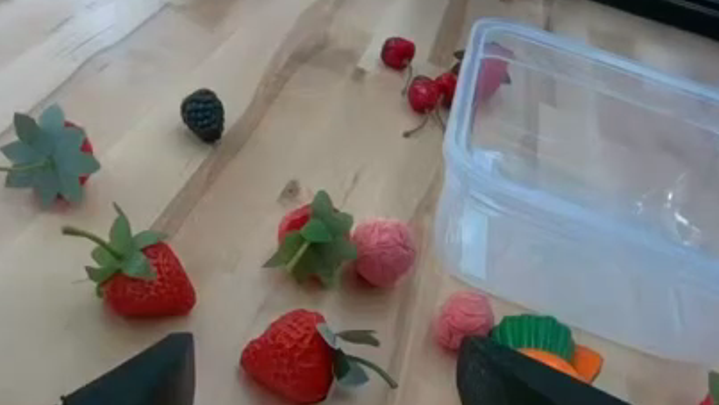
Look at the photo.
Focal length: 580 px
Would a 7 centimetres advance of the TCP along its approach vector fall short of the container seen at (582, 241)? Yes or no?
Answer: yes
The strawberry seen at (293, 359) within 4 centimetres of the fingers' ends? Yes or no?
Answer: no
can u tell if the container seen at (582, 241) is left or right of gripper
Tell me briefly.
Answer: The container seen at (582, 241) lies to the gripper's right.
